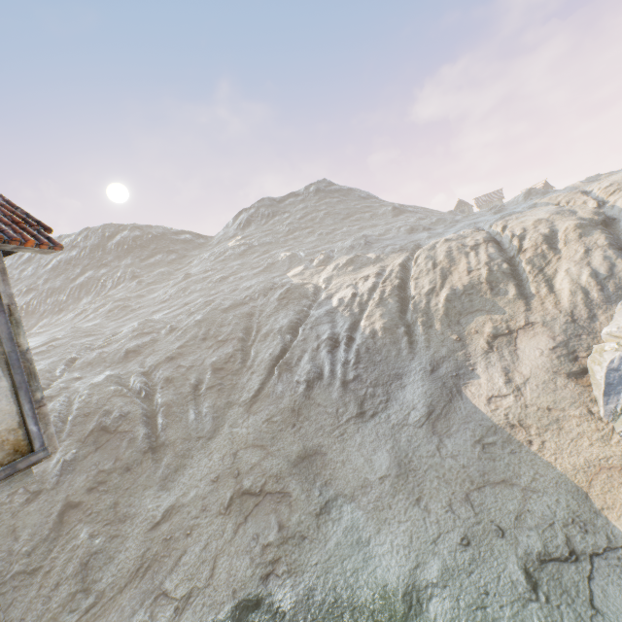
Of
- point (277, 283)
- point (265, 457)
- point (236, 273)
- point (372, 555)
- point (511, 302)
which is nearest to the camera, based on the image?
point (372, 555)

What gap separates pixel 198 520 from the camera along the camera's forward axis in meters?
15.7

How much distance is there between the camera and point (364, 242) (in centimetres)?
5259

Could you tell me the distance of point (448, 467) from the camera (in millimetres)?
14547

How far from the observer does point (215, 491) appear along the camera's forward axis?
56.1ft

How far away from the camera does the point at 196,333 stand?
1423 inches

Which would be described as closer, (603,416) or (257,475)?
(603,416)

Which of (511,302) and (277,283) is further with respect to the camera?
(277,283)

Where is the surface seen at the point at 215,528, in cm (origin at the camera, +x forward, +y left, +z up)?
(1502, 462, -1049)

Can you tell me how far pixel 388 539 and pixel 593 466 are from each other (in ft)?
27.8

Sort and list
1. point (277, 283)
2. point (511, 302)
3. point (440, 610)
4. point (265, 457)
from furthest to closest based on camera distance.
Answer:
point (277, 283) > point (511, 302) > point (265, 457) > point (440, 610)

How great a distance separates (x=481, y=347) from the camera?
68.2ft

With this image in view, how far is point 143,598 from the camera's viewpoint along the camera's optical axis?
12.9 m

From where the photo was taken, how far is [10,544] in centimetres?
1633

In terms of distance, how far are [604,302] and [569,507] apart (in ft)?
45.0

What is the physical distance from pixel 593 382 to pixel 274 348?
2208cm

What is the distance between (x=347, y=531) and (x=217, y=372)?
59.9 feet

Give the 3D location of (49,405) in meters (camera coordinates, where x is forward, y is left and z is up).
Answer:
(26.11, 21.99, -7.96)

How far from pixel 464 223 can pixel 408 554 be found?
51191mm

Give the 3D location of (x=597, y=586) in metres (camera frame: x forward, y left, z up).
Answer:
(8.97, -8.25, -7.95)

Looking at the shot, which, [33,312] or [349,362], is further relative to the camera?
[33,312]

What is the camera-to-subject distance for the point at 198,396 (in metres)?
25.8

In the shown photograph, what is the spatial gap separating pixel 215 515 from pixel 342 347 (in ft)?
47.1
